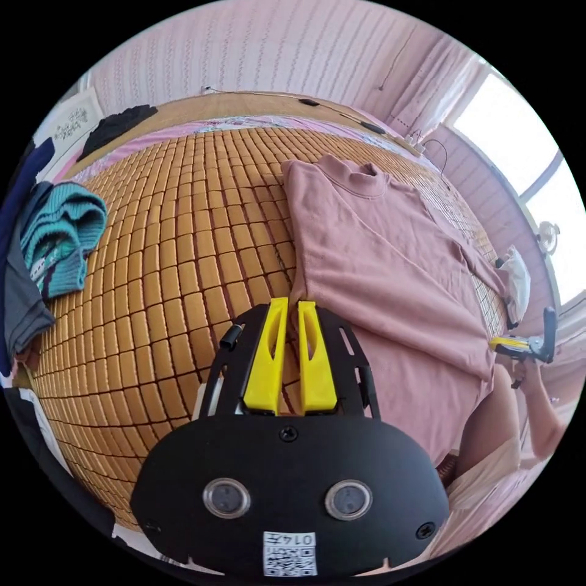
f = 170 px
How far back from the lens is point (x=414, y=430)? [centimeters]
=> 17.8 centimeters
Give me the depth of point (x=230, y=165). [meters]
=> 0.281 meters
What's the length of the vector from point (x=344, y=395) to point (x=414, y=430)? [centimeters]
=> 25.6 centimeters
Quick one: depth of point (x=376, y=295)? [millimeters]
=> 224 millimeters
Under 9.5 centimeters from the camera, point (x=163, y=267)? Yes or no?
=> no
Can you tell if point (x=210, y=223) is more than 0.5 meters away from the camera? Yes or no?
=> no
